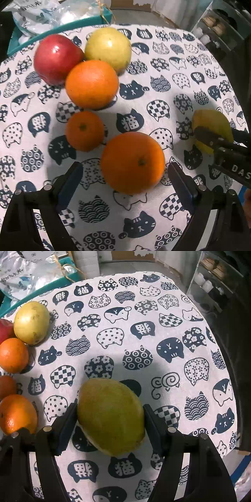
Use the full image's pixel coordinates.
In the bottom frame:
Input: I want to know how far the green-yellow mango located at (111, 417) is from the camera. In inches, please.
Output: 3 in
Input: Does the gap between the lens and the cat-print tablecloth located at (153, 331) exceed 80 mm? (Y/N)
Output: Y
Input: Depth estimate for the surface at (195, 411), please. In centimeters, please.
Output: 14 cm
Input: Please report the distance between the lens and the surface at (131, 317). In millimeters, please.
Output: 181 mm
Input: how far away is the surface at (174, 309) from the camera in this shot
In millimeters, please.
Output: 174 mm
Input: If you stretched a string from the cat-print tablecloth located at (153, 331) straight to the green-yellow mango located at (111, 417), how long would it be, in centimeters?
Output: 14 cm
